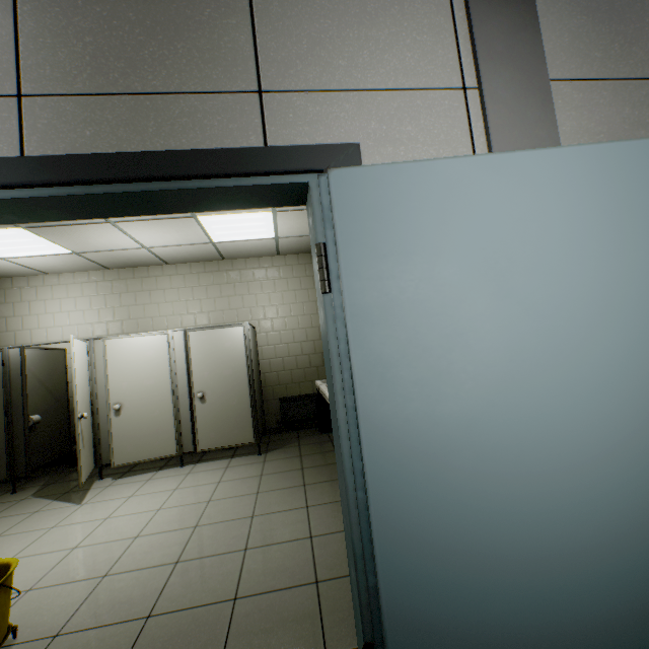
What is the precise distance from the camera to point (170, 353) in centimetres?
471

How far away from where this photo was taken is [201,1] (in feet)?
3.98

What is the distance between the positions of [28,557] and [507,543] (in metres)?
3.71

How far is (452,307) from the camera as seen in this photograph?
109cm

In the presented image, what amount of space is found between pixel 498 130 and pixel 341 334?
102 centimetres

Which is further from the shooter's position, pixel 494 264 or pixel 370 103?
pixel 370 103

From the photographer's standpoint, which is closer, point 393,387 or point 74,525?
point 393,387

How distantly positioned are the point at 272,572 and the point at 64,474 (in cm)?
461

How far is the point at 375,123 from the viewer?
1252mm

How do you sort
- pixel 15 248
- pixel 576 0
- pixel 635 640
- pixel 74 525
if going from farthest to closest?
pixel 15 248
pixel 74 525
pixel 576 0
pixel 635 640

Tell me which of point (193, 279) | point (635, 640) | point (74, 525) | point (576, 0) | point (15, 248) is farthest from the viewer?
point (193, 279)

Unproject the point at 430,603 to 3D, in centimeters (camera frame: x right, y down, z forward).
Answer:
(33, 87, 102)

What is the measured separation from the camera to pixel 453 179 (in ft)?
3.67

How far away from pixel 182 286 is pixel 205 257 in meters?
0.74

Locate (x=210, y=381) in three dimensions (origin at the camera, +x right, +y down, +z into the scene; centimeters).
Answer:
(-167, 84, 475)

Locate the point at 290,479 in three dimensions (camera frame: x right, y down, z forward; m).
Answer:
(-0.39, 1.78, 3.72)

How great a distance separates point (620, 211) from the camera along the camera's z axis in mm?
1128

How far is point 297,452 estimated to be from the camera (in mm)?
4656

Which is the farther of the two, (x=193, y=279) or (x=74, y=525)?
(x=193, y=279)

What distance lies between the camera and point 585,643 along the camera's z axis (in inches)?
40.1

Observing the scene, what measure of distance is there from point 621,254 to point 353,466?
117 centimetres

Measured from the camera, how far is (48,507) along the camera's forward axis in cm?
373

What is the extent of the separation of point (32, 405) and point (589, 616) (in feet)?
21.0
